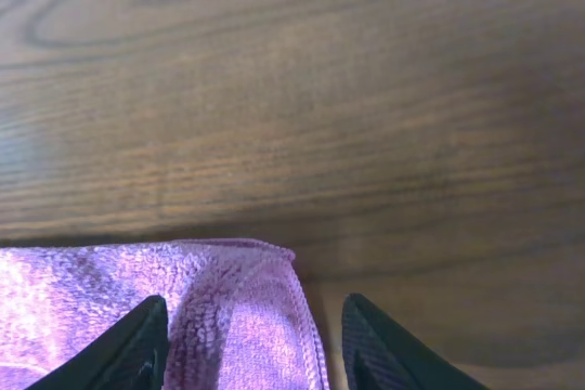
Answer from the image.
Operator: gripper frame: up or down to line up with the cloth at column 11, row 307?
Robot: Down
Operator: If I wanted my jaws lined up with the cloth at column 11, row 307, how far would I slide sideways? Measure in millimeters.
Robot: Left by 120 mm
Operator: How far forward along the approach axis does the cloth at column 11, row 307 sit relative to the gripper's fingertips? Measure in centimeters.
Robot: About 6.3 cm
